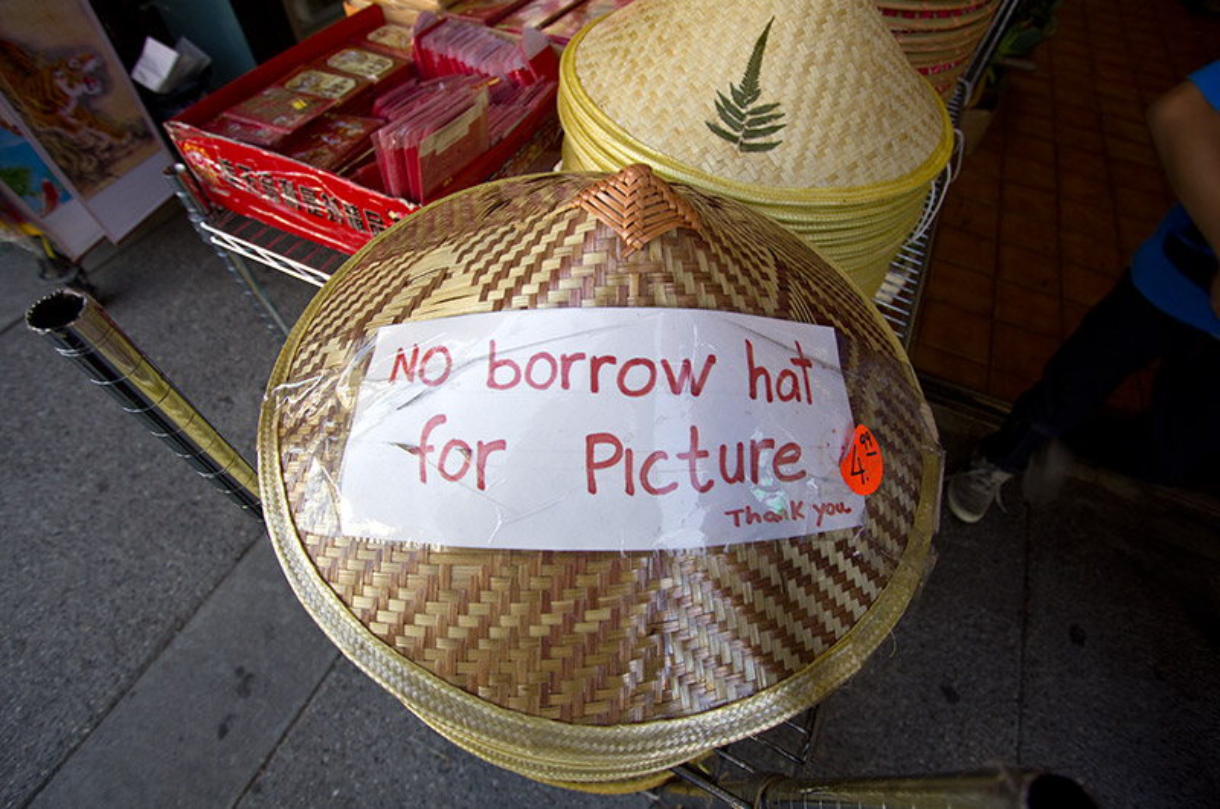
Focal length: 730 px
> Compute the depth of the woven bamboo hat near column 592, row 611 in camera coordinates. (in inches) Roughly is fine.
~15 inches
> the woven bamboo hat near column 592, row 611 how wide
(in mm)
~370 millimetres
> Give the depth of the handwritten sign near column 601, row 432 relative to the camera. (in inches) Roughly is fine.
~15 inches
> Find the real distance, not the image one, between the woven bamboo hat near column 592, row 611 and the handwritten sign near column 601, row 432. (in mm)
~94 millimetres
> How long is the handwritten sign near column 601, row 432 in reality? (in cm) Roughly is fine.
~27 centimetres
